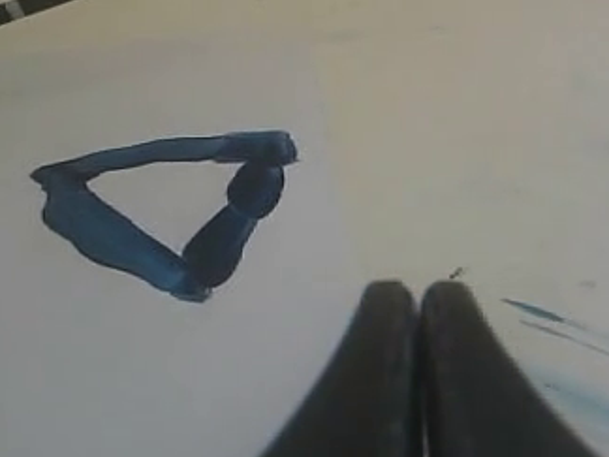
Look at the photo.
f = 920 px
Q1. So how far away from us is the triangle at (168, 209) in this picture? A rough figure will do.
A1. It's about 16 inches away.

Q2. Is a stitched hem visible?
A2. no

